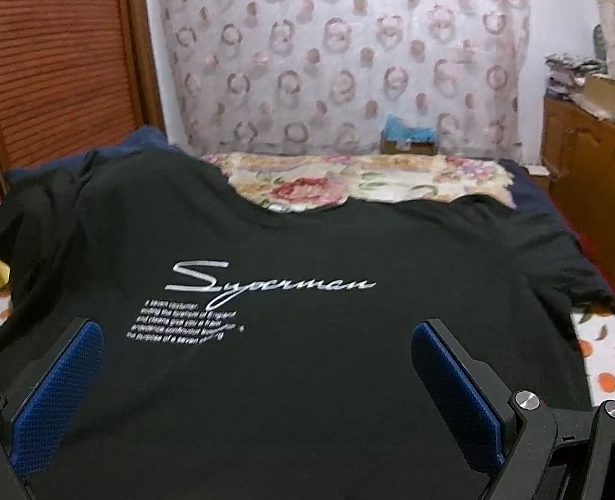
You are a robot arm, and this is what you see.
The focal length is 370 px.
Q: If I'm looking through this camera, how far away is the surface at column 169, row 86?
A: ~208 cm.
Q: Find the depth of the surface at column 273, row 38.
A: ~184 cm.
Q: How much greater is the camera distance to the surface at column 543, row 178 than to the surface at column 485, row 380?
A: ~167 cm.
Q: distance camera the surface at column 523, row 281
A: ~31 cm.
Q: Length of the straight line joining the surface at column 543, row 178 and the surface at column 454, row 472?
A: ~207 cm.
